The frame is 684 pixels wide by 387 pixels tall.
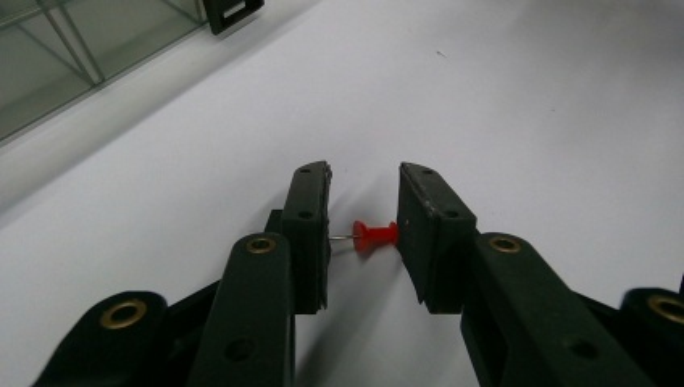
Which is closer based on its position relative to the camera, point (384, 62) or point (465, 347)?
point (465, 347)

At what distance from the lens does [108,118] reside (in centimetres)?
12.0

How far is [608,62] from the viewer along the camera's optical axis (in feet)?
0.580

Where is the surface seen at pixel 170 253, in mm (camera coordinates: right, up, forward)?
(-50, -17, 101)

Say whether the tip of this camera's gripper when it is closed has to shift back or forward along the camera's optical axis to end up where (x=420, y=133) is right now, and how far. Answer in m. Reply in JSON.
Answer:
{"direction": "forward", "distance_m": 0.024}

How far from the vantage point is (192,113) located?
125mm

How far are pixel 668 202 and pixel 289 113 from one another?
15.3cm

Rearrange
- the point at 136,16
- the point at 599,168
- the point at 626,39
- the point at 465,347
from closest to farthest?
1. the point at 465,347
2. the point at 136,16
3. the point at 599,168
4. the point at 626,39

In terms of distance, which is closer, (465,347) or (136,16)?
(465,347)

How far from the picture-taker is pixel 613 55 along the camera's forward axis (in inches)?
7.08

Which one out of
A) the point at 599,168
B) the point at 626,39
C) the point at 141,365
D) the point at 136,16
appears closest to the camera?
the point at 141,365

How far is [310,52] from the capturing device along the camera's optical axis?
0.149 metres

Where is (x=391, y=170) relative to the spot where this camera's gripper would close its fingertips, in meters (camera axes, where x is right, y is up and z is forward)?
(0.008, 0.010, 0.014)

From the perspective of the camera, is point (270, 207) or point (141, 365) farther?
point (270, 207)

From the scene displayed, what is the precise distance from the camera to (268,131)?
0.126 metres

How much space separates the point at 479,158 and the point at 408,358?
0.078 meters

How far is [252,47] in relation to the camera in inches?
5.72

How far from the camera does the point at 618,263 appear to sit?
121mm

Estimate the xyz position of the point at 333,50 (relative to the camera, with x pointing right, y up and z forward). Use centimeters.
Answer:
(-0.4, 6.2, 15.1)

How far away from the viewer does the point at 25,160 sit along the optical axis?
0.356ft

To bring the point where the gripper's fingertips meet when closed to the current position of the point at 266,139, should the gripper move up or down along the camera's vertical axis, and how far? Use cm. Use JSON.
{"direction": "up", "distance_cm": 2.1}

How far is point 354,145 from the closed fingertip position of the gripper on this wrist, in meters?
0.026

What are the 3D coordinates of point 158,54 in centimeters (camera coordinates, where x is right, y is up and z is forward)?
(-7.2, 5.5, 13.6)

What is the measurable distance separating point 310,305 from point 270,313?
0.024 meters

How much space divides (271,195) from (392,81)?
73 mm

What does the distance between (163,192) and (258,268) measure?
0.063m

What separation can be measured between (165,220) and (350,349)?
6.6cm
